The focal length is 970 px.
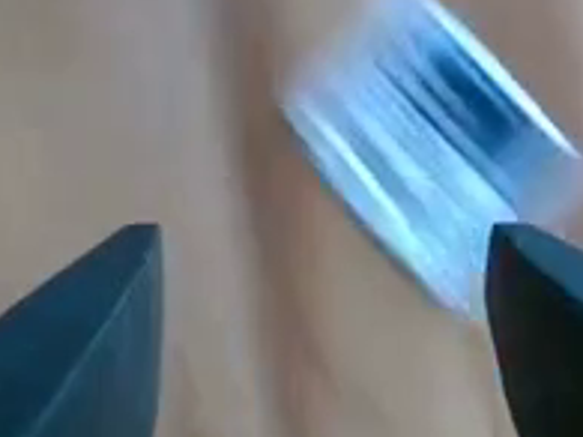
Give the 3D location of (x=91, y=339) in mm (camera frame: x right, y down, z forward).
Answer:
(-16, 9, 77)

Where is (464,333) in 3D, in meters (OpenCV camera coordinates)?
(0.035, 0.023, 0.205)

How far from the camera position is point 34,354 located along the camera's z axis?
0.243 ft

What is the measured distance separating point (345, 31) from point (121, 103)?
5.1cm

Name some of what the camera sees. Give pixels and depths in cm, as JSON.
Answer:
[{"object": "blurred packet", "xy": [437, 139], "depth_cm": 20.8}]

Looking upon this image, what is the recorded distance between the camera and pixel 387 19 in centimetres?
20.7

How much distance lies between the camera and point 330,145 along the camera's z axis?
20.0cm

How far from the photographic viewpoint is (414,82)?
8.16 inches

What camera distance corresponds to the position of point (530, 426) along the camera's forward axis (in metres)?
0.097

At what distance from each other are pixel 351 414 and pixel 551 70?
8.8 cm

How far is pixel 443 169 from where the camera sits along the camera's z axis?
0.680 feet

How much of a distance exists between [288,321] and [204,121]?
43 mm

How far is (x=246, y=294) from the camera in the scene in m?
0.192

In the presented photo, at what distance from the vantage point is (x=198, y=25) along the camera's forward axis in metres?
0.194
